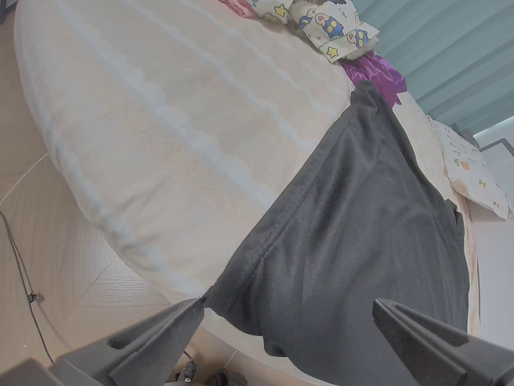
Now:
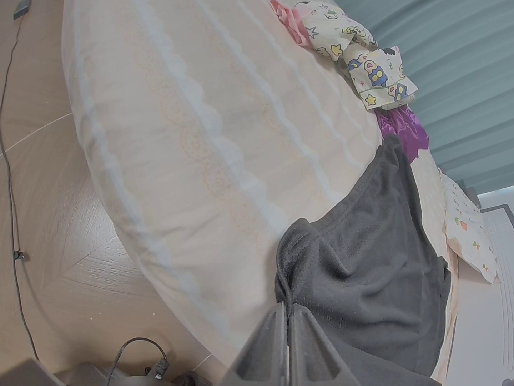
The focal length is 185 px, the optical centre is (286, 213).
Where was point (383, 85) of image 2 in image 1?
[340, 35]
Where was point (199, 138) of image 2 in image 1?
[142, 112]
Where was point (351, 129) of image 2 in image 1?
[315, 80]
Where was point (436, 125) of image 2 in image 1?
[416, 73]
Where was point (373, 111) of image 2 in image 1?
[338, 63]
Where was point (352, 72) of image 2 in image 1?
[305, 29]
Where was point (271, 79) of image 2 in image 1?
[214, 49]
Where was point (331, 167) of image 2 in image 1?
[296, 116]
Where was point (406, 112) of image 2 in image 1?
[374, 57]
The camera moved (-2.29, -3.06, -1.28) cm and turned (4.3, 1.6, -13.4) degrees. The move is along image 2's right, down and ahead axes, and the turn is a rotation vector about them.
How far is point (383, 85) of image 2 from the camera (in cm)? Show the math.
Same point in image 1: (340, 35)
Lens distortion: too large to triangulate
Estimated depth ≈ 28.5 cm
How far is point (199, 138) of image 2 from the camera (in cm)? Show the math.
Same point in image 1: (142, 112)
Lens distortion: too large to triangulate
Estimated depth ≈ 10.9 cm
